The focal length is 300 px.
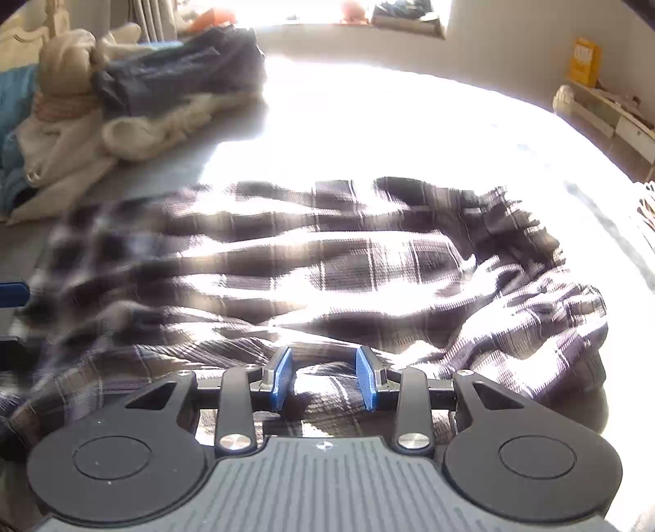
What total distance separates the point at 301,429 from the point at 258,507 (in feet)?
0.28

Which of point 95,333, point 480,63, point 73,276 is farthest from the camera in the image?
point 480,63

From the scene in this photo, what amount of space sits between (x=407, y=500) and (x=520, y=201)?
23.5 cm

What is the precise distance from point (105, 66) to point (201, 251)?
372 mm

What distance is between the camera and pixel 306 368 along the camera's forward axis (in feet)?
0.50

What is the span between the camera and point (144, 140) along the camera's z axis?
31.8 centimetres

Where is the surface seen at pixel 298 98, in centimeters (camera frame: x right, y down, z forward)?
(-4.8, -31.8, 46.6)

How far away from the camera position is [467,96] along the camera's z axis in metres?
0.59

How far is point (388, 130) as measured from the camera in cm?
38.1

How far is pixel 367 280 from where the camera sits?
192 mm

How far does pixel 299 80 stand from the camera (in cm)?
55.4

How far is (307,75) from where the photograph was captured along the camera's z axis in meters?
0.59

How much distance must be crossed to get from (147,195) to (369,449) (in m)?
0.32

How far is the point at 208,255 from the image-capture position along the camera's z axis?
20.1 cm

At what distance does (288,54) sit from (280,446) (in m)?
1.68

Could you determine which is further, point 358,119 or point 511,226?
point 358,119

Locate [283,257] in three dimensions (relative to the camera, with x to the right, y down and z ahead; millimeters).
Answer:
(-28, -15, 200)

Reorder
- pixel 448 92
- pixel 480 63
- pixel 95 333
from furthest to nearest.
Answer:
pixel 480 63 > pixel 448 92 > pixel 95 333

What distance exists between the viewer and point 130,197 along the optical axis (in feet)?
0.91

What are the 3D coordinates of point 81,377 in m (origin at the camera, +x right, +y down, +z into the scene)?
(-0.156, 0.062, 0.141)

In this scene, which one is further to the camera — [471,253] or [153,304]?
[471,253]

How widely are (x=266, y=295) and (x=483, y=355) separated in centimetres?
13.2
